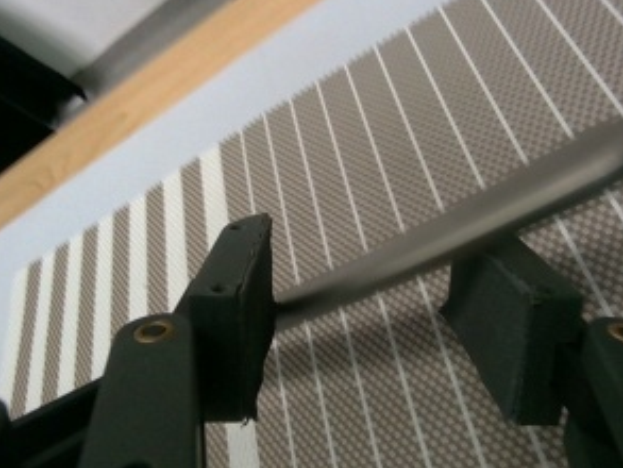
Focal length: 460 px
The camera sees the point at (402, 160) at a depth of 5.8 inches.
Between the point at (118, 186) and the point at (149, 20), the one that comes first in depth is the point at (118, 186).
Seen from the camera, the point at (504, 375) lies at a depth of 3.1 inches.
The z-distance from the camera to the point at (479, 188) is 5.1 inches.
The point at (302, 452) has a depth from the camera of 5.2 inches.
Taking depth into account, the point at (118, 186) and the point at (479, 188) are 7.0 inches apart.
The distance from the camera to the point at (88, 43) is 66.8 inches.
